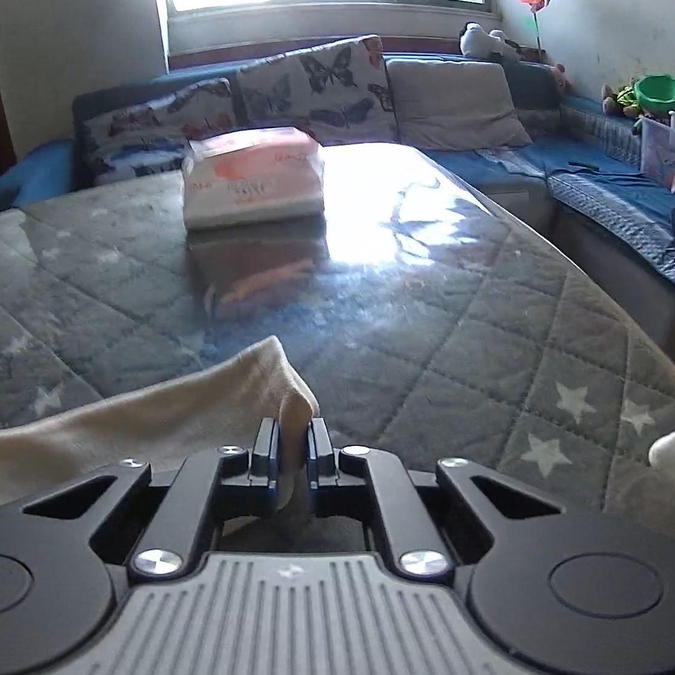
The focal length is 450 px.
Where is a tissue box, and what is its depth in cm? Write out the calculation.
Pixel: (248, 175)
Endpoints: (183, 184), (323, 166)
Span in pixels = √((323 − 183)² + (184 − 166)²) = 141 px
True span ≈ 11.8 cm
Distance = focal length × true span ÷ span in pixels = 450 × 11.8 ÷ 141 = 37.7 cm
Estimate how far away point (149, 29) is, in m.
1.603
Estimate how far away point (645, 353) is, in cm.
20.6
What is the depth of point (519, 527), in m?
0.062
